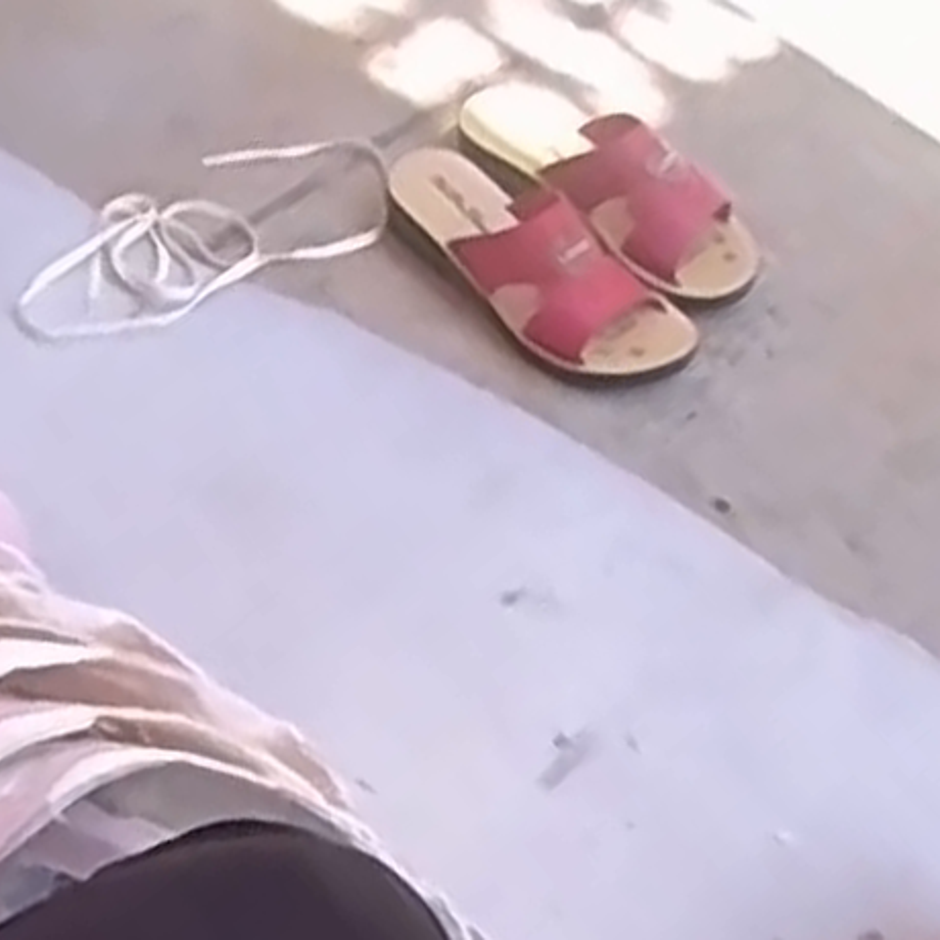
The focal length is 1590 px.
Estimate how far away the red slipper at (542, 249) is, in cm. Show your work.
Opposite edges: (413, 150), (651, 376)
True span parallel to the image plane ≈ 20.7 cm
Apparent span = √((651 - 413)² + (376 - 150)²) = 328 px
Depth = focal length × true span / apparent span = 1590 × 20.7 / 328 = 100.3 cm
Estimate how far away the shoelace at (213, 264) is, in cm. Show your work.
Opposite edges: (11, 310), (389, 166)
True span parallel to the image plane ≈ 26.1 cm
Apparent span = √((389 - 11)² + (310 - 166)²) = 404 px
Depth = focal length × true span / apparent span = 1590 × 26.1 / 404 = 102.7 cm
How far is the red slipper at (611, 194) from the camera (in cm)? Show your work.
Opposite edges: (478, 89), (754, 279)
True span parallel to the image plane ≈ 22.1 cm
Apparent span = √((754 - 478)² + (279 - 89)²) = 335 px
Depth = focal length × true span / apparent span = 1590 × 22.1 / 335 = 104.9 cm
